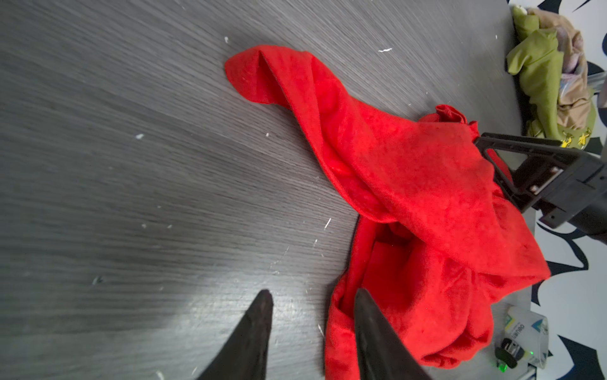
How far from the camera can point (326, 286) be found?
0.173 meters

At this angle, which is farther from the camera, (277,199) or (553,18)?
(553,18)

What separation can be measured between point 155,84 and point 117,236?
74 millimetres

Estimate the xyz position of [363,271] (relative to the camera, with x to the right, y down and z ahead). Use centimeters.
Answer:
(4.5, 7.1, 18.1)

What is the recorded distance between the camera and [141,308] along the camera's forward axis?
10.7 centimetres

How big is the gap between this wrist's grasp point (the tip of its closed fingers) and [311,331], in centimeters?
9.1

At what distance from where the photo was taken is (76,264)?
95 mm

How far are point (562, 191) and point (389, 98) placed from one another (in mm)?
180

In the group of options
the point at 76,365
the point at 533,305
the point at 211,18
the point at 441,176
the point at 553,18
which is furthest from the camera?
the point at 533,305

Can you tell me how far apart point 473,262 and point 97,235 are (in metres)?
0.232

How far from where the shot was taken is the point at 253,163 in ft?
0.459

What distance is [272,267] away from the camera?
147 mm

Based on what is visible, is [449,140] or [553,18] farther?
[553,18]

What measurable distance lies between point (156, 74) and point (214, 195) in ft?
0.217

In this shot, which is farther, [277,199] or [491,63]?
[491,63]

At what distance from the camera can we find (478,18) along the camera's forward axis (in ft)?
1.178

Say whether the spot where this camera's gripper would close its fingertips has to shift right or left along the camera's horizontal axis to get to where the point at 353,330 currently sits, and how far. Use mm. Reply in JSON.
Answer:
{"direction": "right", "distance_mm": 33}

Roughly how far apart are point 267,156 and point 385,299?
5.21 inches

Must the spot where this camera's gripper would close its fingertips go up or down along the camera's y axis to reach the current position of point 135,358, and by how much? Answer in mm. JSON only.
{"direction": "down", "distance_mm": 31}

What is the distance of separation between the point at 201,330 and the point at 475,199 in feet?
0.685

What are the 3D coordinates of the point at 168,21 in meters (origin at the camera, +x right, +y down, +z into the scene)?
(-0.077, -0.081, 0.114)

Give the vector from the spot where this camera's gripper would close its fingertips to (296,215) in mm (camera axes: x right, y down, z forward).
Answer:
(-10, -28, 64)

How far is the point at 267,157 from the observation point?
145 mm

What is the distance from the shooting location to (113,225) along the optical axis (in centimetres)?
10.1

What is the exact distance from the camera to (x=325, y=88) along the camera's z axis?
14.5 centimetres

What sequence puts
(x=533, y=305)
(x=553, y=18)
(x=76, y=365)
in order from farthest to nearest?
(x=533, y=305) > (x=553, y=18) > (x=76, y=365)

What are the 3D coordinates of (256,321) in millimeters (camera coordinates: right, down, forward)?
(-18, 44, 72)
